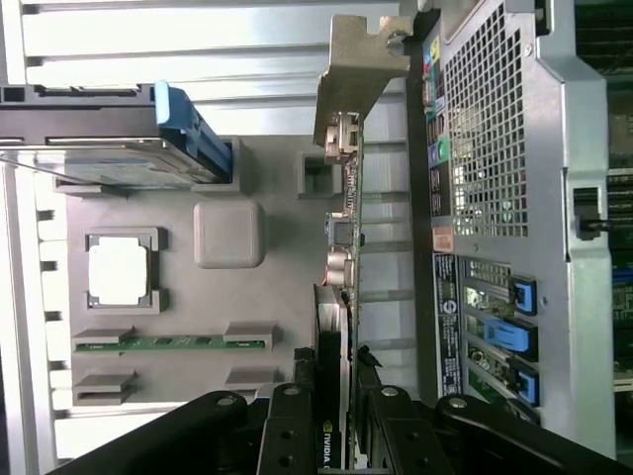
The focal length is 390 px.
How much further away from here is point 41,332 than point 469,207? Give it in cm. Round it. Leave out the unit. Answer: 8
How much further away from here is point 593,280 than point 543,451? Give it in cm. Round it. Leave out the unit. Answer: 7
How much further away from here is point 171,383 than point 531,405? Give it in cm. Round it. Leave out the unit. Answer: 13
